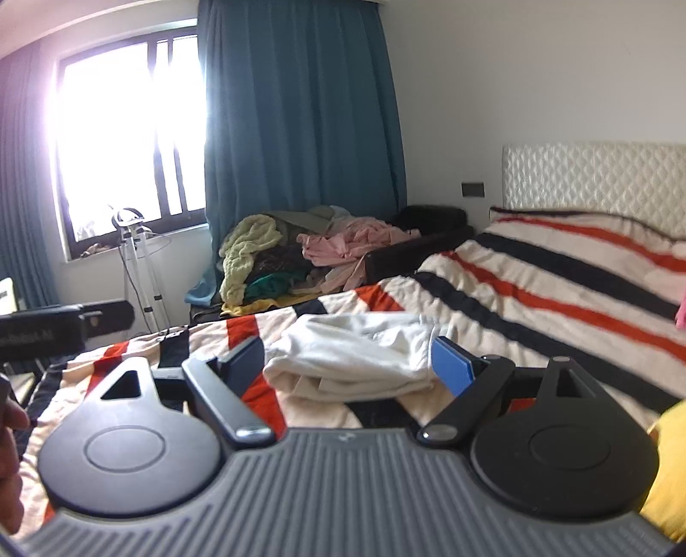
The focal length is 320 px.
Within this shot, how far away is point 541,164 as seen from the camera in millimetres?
1218

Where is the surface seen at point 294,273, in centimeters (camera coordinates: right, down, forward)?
(-28.2, 3.9, 163.1)

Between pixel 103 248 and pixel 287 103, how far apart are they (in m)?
1.55

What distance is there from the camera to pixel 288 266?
1.63 m

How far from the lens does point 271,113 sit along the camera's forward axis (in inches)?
72.66

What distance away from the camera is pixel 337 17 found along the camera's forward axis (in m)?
1.86

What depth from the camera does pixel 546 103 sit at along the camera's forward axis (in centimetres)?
113.3

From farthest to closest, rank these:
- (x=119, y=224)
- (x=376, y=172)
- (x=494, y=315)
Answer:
(x=376, y=172) > (x=119, y=224) > (x=494, y=315)

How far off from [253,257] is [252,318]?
769mm

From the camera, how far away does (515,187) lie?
4.586 ft

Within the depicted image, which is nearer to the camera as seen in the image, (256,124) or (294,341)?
(294,341)

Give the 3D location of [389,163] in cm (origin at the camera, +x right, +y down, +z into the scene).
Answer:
(30.3, -76.6, 230.2)

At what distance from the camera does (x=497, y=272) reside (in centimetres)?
102.8

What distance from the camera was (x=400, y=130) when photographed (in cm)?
225.9

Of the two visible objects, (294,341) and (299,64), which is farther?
(299,64)

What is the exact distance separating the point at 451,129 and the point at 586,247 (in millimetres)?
1237

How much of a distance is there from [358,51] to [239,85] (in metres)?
0.94

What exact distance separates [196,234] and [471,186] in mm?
1713

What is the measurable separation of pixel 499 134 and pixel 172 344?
1.73 m

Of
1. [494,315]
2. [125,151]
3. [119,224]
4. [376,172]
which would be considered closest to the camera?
[494,315]

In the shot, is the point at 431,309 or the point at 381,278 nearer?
the point at 431,309

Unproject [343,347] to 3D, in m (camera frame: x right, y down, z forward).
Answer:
(-0.011, 0.158, 0.609)

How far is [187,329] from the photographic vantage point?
86.6cm
